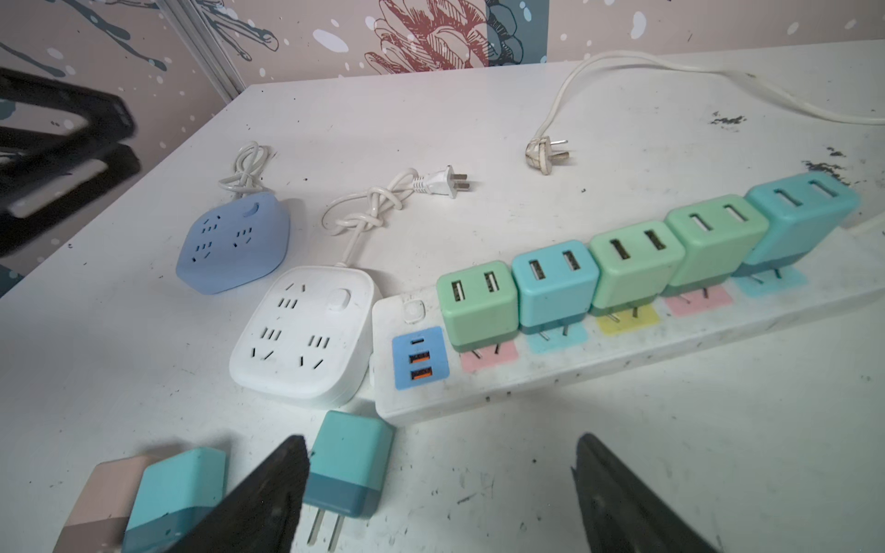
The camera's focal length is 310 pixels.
Which vertical rule-of-thirds line is the white socket nearer to: left or right? left
If the picture stays fixed, which way must the frame move to put the white socket in the centre, right or left? left
Drawing a vertical divider line midway between the teal plug and the strip, which side of it is the strip on, left or right? right
Would a coin placed midway between the strip and the teal plug be on the left of the teal plug in the photo? no
